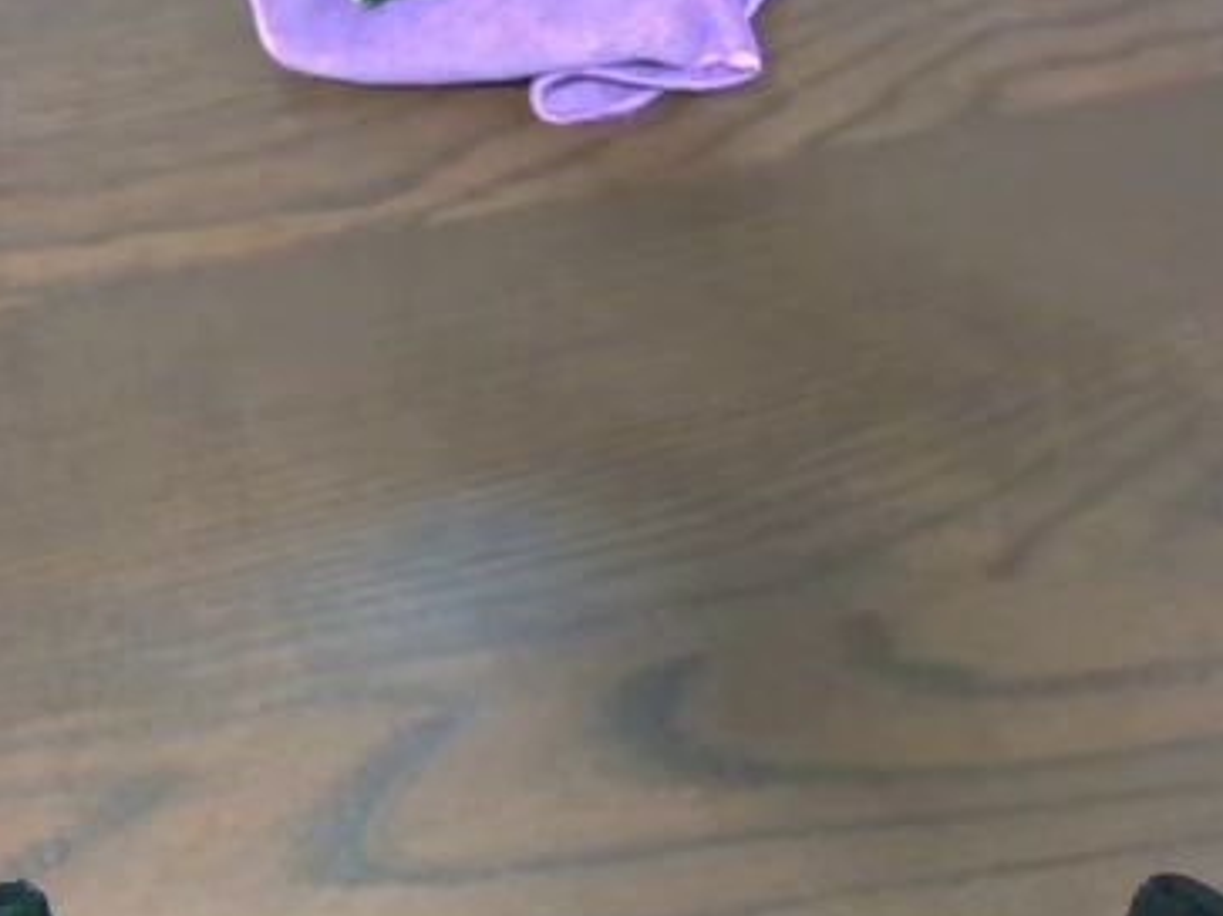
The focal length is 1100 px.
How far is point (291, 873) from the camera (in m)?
0.309
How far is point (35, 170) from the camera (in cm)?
40.4
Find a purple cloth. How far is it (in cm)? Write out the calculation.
Location: (618, 31)
Opposite edges: (267, 43), (756, 43)
Size in the image = 756 − 267 = 489 px
True size ≈ 18.1 cm
Depth = focal length × true size ÷ size in the image = 1100 × 18.1 ÷ 489 = 40.7 cm
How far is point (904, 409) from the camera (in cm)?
36.6
